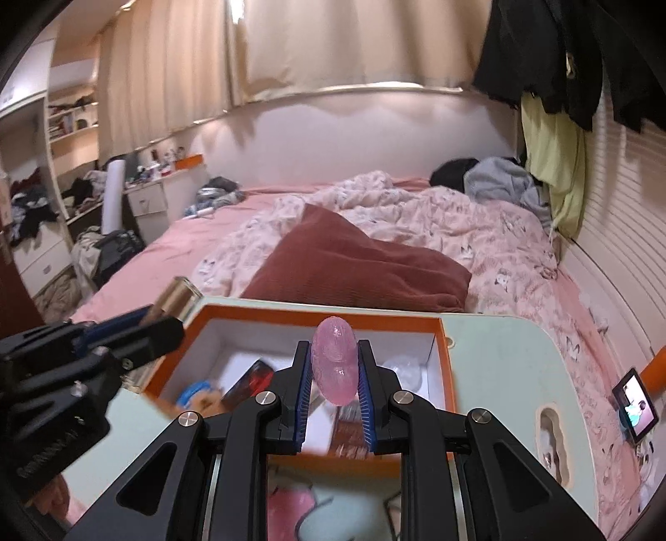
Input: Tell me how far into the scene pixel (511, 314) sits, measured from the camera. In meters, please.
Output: 0.479 m
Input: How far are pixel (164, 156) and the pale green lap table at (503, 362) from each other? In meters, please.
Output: 2.030 m
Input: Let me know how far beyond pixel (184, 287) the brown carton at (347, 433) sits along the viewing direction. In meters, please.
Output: 0.052 m
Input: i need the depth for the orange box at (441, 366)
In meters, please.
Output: 0.201 m
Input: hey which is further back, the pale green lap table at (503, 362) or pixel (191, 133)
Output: Pixel (191, 133)
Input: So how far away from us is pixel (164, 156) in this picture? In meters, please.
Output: 1.356 m
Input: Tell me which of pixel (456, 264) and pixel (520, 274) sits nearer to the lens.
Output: Pixel (456, 264)
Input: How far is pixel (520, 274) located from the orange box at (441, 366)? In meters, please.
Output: 0.538 m
